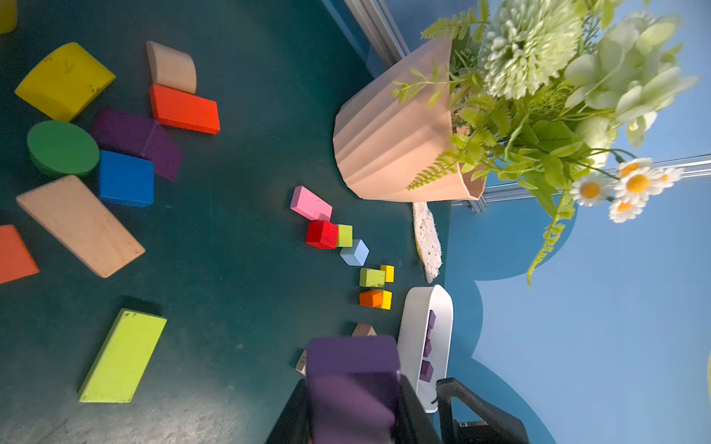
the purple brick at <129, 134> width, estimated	3 centimetres
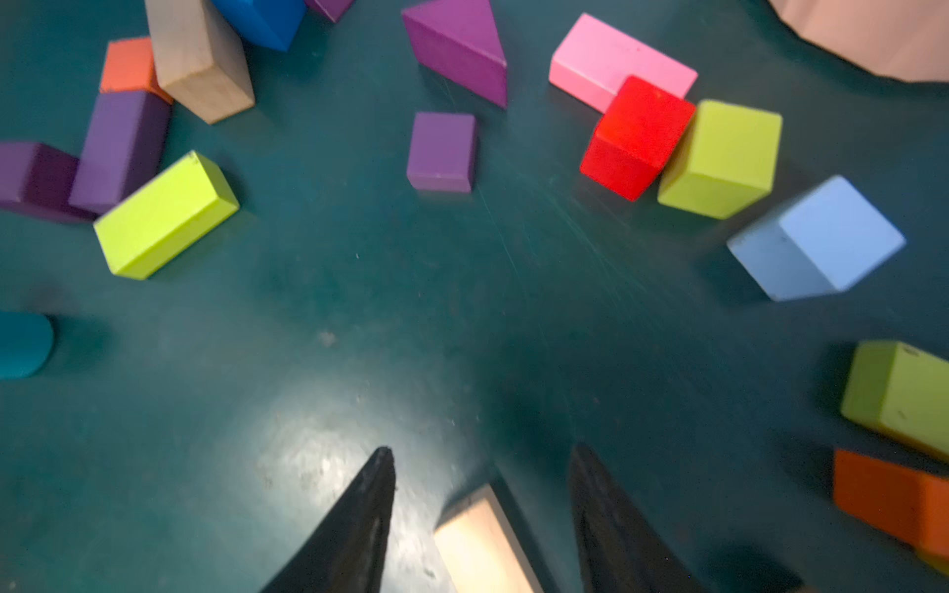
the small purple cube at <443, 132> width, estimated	3 centimetres
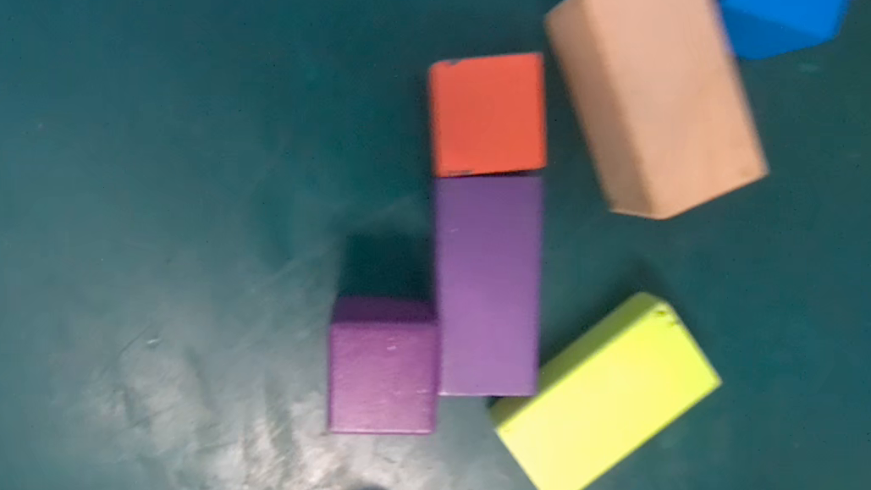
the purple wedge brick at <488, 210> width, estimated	3 centimetres
